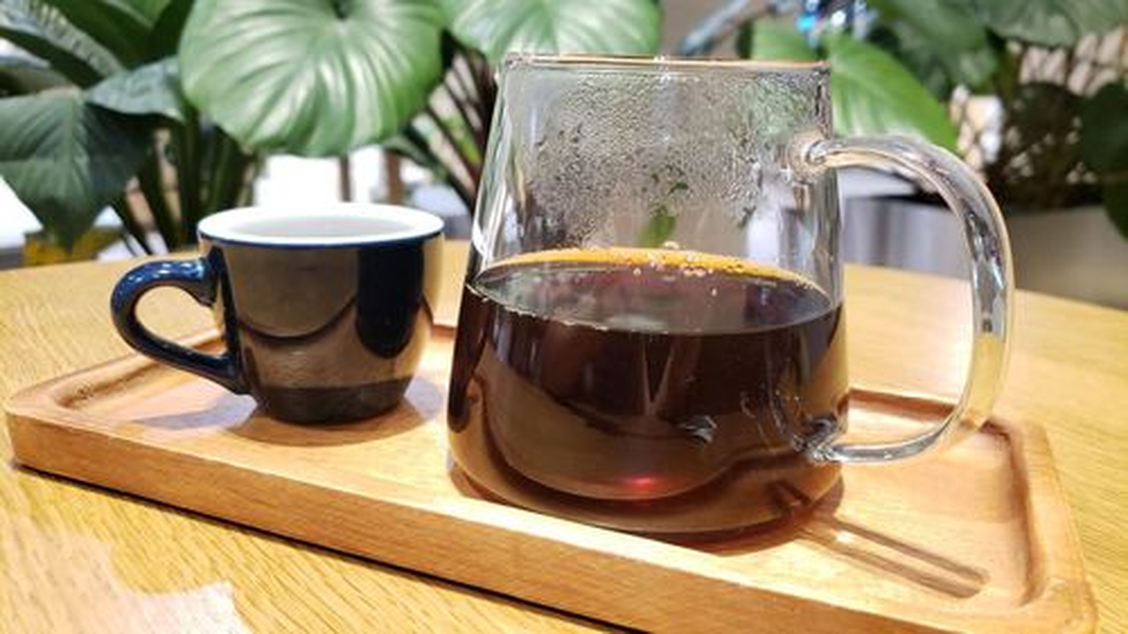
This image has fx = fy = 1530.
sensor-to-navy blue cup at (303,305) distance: 45.1cm
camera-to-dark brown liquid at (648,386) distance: 38.6cm
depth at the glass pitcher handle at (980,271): 38.2cm
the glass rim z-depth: 40.0cm
